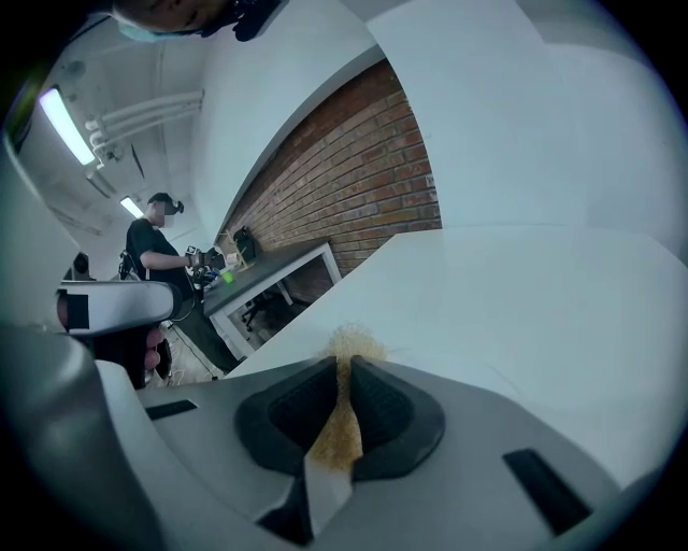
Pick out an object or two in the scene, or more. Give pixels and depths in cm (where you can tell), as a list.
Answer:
- table (538, 301)
- scrubber (347, 354): 10.9 cm

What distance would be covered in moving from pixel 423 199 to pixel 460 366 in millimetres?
630

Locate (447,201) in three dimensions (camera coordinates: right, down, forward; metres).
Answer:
(0.279, -0.204, 0.375)

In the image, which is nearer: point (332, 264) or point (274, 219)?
point (332, 264)

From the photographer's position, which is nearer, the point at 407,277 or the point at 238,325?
the point at 407,277

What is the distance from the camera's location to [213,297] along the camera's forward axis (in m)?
0.723

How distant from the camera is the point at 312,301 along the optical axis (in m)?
1.710

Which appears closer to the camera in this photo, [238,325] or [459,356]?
[459,356]

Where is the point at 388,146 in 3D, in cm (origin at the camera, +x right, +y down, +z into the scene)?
(17.4, -51.5, 53.2)

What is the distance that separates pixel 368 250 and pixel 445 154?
603mm

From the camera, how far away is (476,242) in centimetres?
28.3

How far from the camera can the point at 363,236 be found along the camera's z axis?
2.786ft

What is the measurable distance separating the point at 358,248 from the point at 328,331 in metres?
0.749

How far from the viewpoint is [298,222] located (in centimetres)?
113.8

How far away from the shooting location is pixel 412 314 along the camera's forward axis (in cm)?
19.2

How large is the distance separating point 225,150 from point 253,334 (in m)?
1.989

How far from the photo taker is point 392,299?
0.231 metres

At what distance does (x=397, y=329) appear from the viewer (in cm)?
18.0
